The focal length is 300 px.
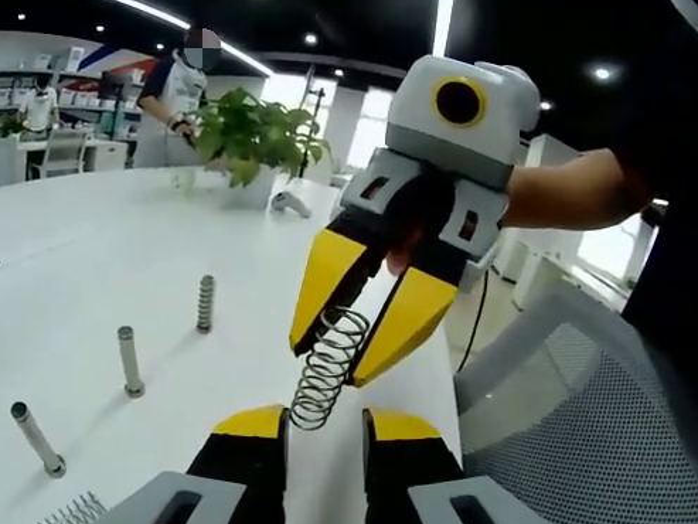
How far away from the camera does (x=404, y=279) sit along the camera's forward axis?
0.107 metres

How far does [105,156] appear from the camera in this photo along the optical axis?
6.428 ft

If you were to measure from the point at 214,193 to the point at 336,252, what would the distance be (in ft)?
2.918

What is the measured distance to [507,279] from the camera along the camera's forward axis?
14.658 ft

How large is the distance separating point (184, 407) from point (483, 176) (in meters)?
0.246

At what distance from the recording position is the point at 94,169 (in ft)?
6.078

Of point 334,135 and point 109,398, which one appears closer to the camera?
point 109,398

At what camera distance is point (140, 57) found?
3.172 meters

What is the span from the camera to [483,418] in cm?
26.8

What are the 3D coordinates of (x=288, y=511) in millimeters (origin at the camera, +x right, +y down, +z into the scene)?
(-33, 144, 126)

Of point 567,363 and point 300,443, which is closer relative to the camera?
point 300,443

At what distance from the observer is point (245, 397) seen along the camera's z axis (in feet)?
0.671

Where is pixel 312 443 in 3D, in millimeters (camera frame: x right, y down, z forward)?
(-25, 128, 182)

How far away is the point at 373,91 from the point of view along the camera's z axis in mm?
4629

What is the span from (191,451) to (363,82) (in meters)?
5.517

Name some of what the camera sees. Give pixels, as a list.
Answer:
- coil spring [327,367]
- loose spring [70,520]

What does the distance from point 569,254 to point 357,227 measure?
491.0 cm

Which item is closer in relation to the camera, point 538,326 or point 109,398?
point 109,398
